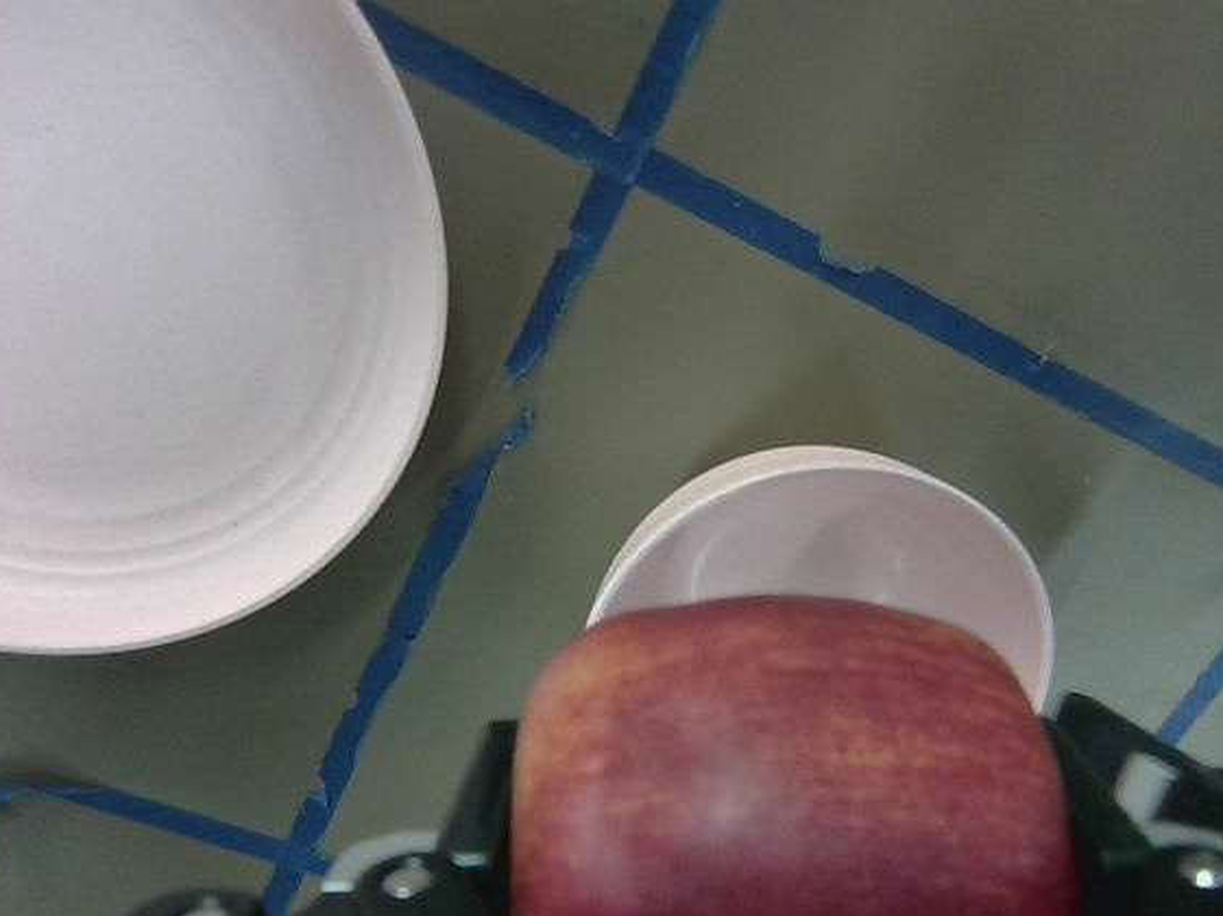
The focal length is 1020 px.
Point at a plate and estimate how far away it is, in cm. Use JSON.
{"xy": [210, 288], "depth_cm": 24.7}
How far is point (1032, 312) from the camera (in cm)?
27.4
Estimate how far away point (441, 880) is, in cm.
10.7
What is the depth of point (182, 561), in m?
0.263
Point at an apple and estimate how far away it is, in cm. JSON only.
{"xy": [792, 834], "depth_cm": 11.1}
